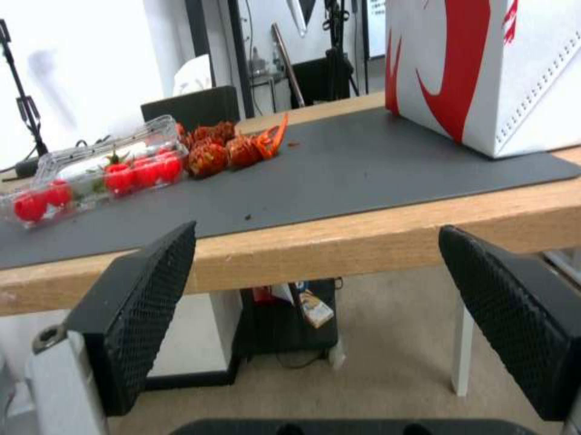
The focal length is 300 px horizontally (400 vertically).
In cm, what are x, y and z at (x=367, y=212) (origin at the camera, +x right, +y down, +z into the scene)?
(5.4, -0.3, 20.9)

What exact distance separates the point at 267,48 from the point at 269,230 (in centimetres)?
268.7

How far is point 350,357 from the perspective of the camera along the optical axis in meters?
1.175

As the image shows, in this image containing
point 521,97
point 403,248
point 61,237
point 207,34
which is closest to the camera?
point 403,248

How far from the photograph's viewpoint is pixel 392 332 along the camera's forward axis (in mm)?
1233

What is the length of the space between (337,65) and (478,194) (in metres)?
1.953

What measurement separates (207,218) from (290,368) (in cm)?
102.7

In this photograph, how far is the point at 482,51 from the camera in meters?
0.230

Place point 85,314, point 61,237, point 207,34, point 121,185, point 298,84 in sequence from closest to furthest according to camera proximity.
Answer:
point 85,314, point 61,237, point 121,185, point 207,34, point 298,84

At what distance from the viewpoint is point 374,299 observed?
1.412 m

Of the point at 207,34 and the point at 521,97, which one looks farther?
the point at 207,34

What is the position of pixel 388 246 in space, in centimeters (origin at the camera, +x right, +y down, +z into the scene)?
(6.1, 1.3, 18.4)

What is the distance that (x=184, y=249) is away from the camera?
108mm

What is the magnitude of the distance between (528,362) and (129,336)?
0.104 meters

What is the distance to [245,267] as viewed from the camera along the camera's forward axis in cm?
20.2

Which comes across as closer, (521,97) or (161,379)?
(521,97)

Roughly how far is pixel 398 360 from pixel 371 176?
3.360 ft

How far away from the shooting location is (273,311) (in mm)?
1365

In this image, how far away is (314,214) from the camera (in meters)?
0.220

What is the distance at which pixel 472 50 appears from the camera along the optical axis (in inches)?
9.49

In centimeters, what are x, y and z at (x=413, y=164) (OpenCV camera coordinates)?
(11.1, -3.7, 26.5)

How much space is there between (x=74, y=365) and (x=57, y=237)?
30.5cm

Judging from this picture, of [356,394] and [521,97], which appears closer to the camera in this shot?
[521,97]
